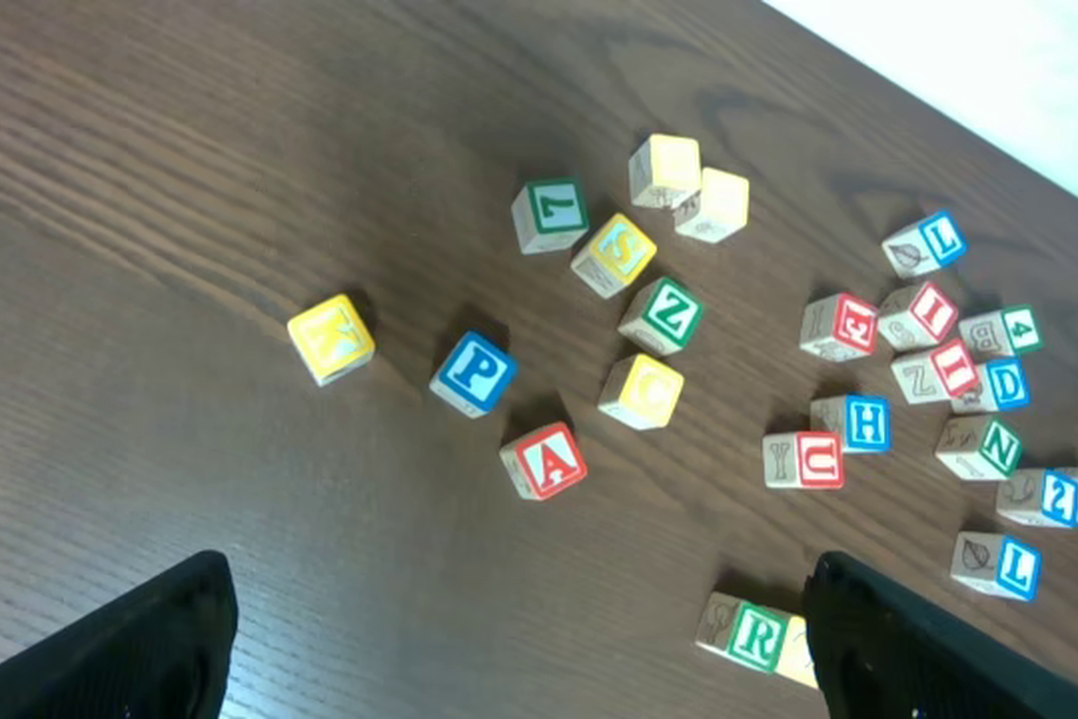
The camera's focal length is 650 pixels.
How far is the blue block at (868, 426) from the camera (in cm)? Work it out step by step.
Real span ≈ 3.2 cm
Endpoints: (868, 396), (868, 452)
Apparent span = 452 − 396 = 56 px
Depth = focal length × real span / apparent span = 650 × 3.2 / 56 = 37.1 cm
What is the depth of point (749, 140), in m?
0.423
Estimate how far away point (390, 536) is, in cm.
32.0
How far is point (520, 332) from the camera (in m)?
0.357
